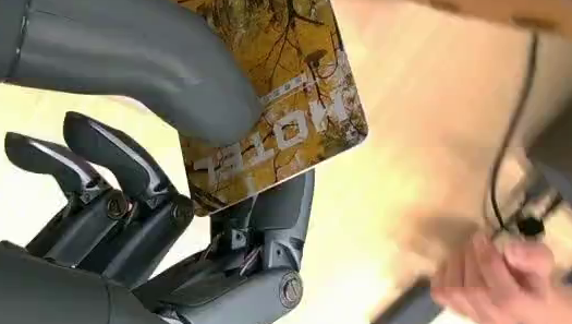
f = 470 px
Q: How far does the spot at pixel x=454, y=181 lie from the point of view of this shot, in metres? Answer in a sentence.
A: The spot at pixel x=454, y=181 sits 0.434 metres from the camera.
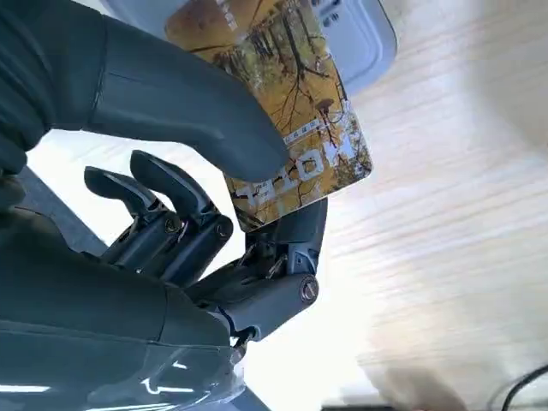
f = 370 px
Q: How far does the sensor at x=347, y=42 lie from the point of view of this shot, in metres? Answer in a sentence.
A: The sensor at x=347, y=42 sits 0.144 metres from the camera.
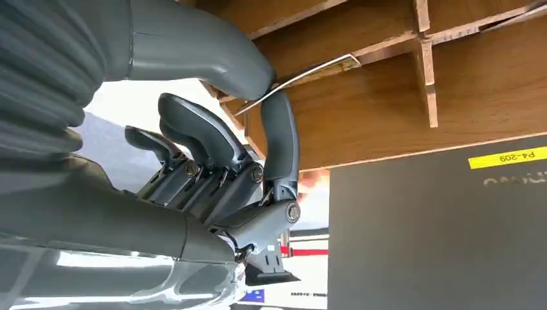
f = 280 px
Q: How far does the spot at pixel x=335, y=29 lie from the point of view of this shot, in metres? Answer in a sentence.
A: The spot at pixel x=335, y=29 sits 0.131 metres from the camera.
